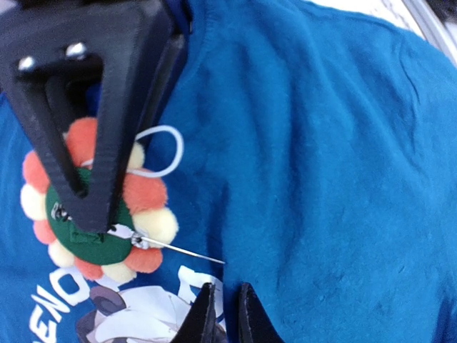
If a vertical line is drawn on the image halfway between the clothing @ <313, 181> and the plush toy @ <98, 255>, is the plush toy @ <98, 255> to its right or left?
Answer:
left
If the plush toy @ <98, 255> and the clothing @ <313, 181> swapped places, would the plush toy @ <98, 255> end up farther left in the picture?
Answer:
no
